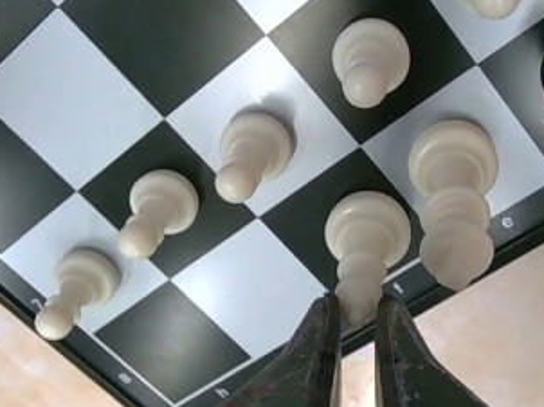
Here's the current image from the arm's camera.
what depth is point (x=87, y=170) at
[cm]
Approximately 17.5 cm.
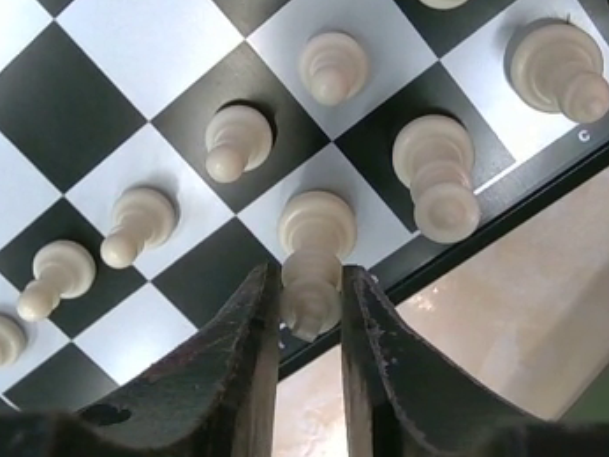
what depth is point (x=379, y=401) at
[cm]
Approximately 8.0 cm.
